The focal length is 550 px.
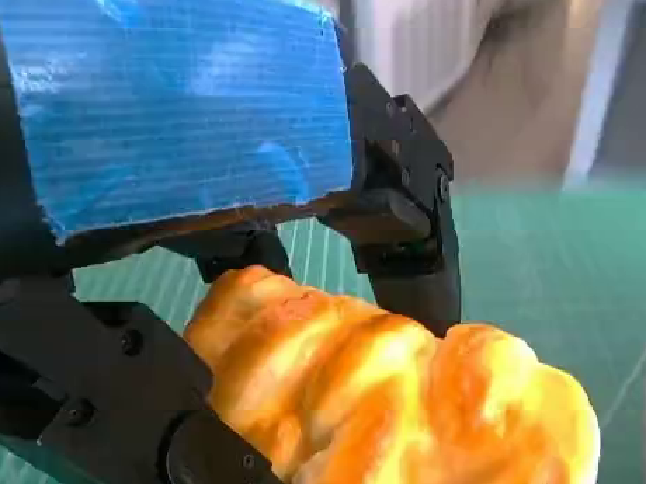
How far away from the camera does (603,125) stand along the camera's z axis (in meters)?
0.811

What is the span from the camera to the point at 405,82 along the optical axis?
3.854 feet

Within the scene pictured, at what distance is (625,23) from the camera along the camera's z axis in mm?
717

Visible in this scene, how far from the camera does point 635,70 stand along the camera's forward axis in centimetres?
75.5

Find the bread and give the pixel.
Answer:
(399, 449)

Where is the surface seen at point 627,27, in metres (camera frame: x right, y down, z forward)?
(0.402, -0.284, 0.720)

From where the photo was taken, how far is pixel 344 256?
1.165 ft

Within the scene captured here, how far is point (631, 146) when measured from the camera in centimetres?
81.9

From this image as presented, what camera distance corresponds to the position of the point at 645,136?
807 mm

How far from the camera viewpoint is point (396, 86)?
1147 millimetres
